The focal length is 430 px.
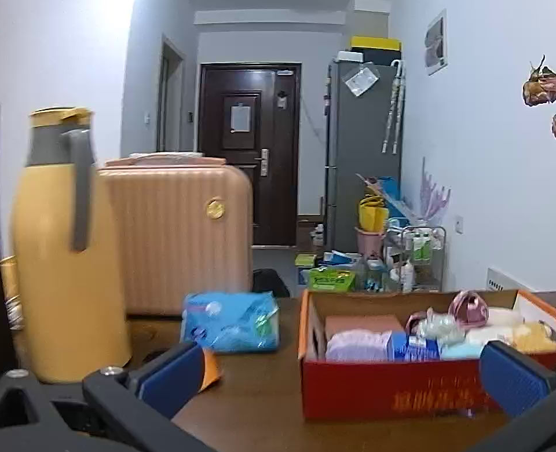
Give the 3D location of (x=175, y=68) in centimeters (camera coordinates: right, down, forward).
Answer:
(-103.0, -151.6, 395.3)

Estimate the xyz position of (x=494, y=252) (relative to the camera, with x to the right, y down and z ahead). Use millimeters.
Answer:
(867, 106, 1585)

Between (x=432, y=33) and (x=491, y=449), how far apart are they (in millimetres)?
2622

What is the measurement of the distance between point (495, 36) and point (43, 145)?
172.2cm

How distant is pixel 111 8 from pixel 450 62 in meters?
2.226

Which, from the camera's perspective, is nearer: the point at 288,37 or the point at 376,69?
the point at 376,69

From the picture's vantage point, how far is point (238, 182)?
24.85 inches

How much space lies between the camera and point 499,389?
0.111 m

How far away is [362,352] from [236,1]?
14.566 ft

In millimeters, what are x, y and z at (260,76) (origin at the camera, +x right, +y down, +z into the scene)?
(-228, -1689, 4714)

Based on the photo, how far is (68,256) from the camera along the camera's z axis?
16.67 inches

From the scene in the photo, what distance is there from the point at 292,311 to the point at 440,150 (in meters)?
1.864

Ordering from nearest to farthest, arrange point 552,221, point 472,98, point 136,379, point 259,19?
1. point 136,379
2. point 552,221
3. point 472,98
4. point 259,19

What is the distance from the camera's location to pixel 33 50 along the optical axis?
2590 millimetres

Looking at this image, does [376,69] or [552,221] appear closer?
[552,221]

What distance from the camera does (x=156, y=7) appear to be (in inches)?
121.74

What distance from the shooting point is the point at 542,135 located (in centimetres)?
120.4

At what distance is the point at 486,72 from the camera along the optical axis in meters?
1.617

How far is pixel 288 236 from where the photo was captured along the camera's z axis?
16.190 feet

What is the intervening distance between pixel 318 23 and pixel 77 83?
9.180ft

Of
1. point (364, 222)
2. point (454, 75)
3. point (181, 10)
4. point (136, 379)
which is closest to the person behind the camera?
point (136, 379)

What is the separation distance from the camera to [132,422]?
74mm

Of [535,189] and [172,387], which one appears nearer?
[172,387]
